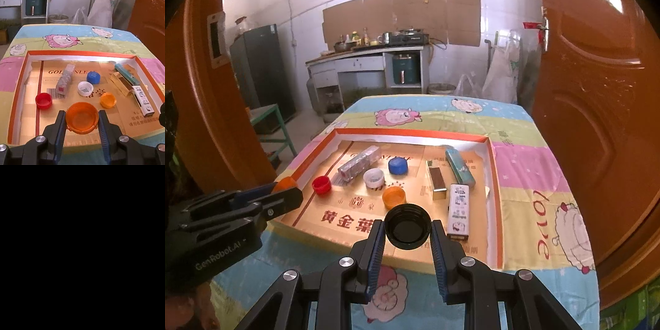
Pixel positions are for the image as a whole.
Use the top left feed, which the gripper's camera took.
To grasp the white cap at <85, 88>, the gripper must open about 32 mm.
